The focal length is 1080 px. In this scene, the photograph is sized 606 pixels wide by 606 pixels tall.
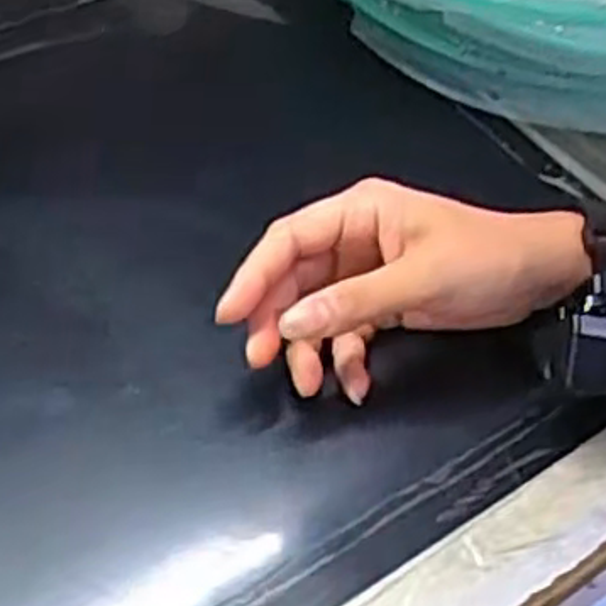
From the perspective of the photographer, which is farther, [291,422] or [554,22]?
[554,22]

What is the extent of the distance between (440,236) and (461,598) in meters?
0.138

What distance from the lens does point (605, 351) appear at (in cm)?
42.5

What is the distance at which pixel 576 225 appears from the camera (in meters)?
0.448

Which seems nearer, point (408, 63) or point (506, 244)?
point (506, 244)

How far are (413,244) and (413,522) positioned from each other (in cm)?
10.9

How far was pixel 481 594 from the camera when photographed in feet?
1.336

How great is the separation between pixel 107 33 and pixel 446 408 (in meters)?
0.331

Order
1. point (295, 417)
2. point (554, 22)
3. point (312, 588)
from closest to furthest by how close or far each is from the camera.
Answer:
point (312, 588)
point (295, 417)
point (554, 22)

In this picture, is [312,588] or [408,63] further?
[408,63]

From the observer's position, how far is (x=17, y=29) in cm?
62.8

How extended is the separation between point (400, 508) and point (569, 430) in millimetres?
83

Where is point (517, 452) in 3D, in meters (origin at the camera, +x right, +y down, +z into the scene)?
(0.089, 0.062, 0.447)

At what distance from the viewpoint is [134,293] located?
1.641 feet

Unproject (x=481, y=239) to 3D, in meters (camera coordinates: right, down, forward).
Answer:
(0.073, -0.026, 0.436)

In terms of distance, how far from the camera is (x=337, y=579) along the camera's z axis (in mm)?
410

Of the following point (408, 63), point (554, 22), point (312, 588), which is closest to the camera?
point (312, 588)

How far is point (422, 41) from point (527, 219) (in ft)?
0.541

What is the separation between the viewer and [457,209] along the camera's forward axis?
444 millimetres

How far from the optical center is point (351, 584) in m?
0.409

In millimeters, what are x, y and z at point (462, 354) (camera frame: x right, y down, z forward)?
(71, 23, 480)

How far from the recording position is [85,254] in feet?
1.692

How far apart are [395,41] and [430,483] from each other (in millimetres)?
262
